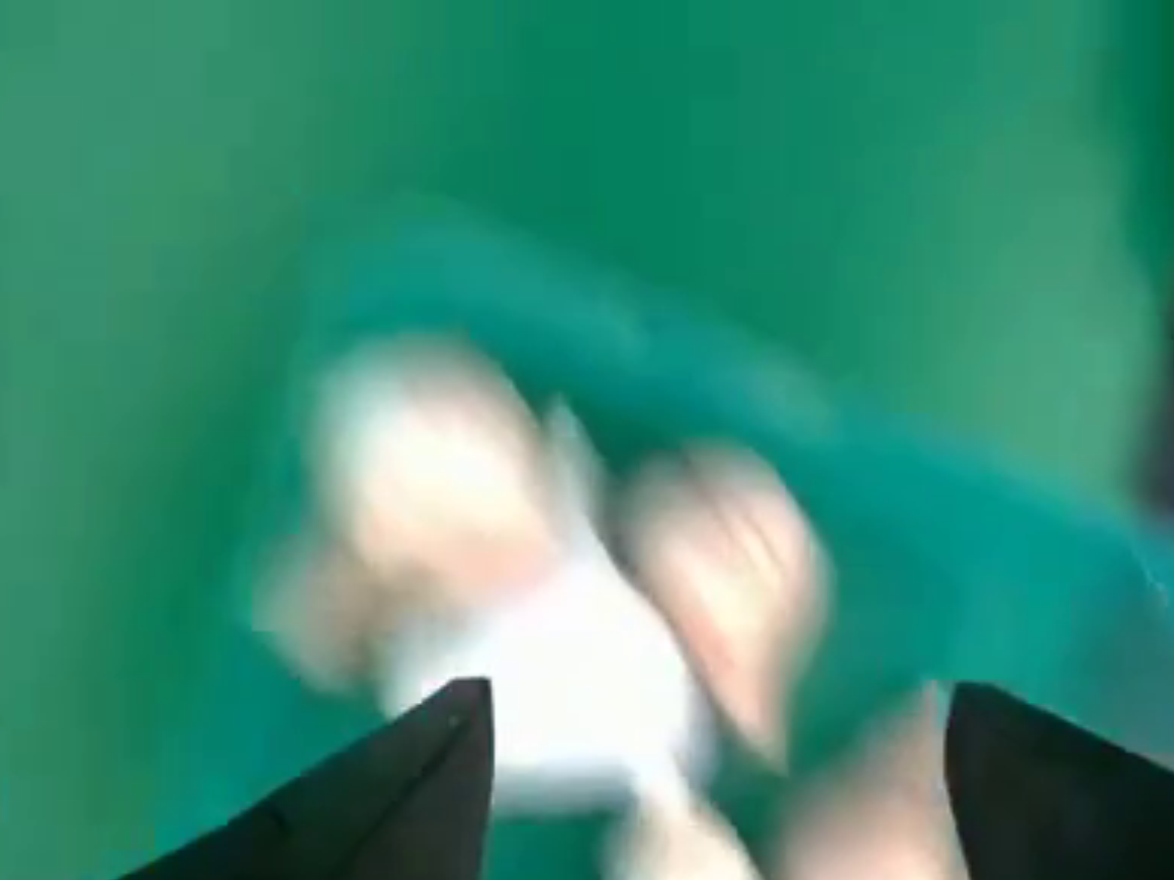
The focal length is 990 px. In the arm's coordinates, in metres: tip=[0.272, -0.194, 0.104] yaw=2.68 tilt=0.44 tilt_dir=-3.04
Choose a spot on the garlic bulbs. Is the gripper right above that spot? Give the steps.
Garlic bulbs: at (532, 623)
Spot straight below the gripper: (506, 614)
Offset right in the picture ≈ 0.005 m
Offset up in the picture ≈ -0.001 m
Picture right, in the arm's axes = (cos(yaw), sin(yaw)) = (cos(2.68), sin(2.68)) = (-0.895, 0.445)
Picture up, in the arm's axes = (-sin(yaw), cos(yaw)) = (-0.445, -0.895)
Move = offset right × picture right + offset up × picture up = 0.005 × (-0.895, 0.445) + (-0.001) × (-0.445, -0.895) = (-0.004, 0.003) m
Goal = tip + move = (0.272, -0.194) + (-0.004, 0.003) = (0.268, -0.191) m
Distance to move = √((-0.004)² + 0.003²) = 0.005 m
Lined up (within 0.02 m)? 0.005 < 0.02, so yes
